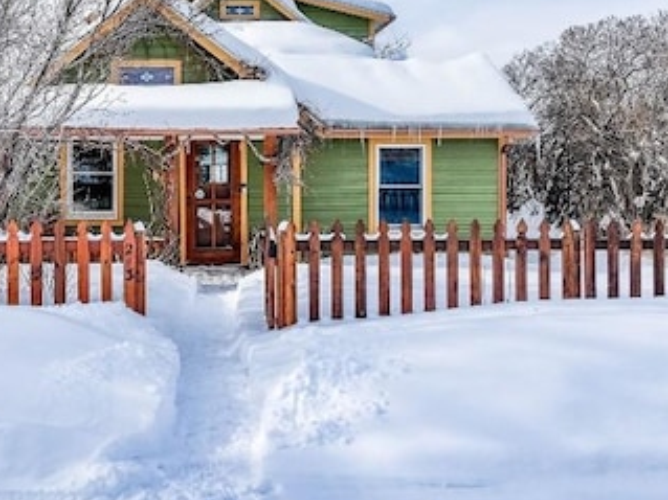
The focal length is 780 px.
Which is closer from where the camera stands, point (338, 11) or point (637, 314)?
point (637, 314)

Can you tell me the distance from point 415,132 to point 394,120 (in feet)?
1.91

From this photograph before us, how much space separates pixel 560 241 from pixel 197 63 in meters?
8.99

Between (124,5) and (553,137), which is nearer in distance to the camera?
(124,5)

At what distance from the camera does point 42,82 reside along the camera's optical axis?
27.9ft

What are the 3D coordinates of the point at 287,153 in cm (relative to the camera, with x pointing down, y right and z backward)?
(-178, -85, -1433)

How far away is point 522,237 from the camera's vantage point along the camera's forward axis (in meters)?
8.01

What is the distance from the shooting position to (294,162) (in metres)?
14.5

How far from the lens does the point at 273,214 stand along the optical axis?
1233cm

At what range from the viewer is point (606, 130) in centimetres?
2420

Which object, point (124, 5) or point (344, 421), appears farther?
point (124, 5)

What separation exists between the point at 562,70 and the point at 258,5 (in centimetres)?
1158

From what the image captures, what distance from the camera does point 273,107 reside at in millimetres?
12829

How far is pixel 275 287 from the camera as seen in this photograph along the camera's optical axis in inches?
302

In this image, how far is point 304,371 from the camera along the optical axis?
5903 mm

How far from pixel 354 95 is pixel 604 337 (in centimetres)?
1062

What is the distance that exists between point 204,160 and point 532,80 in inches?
689

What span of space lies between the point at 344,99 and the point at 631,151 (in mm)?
11151

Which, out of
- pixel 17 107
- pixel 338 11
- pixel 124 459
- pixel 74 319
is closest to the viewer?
pixel 124 459

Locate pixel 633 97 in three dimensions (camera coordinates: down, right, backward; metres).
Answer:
(-4.60, 8.71, -24.42)

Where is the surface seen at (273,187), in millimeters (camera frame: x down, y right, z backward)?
(-1062, -1028, -13097)

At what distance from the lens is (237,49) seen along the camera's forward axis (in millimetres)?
15061

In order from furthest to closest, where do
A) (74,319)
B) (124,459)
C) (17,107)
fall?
(17,107) > (74,319) > (124,459)
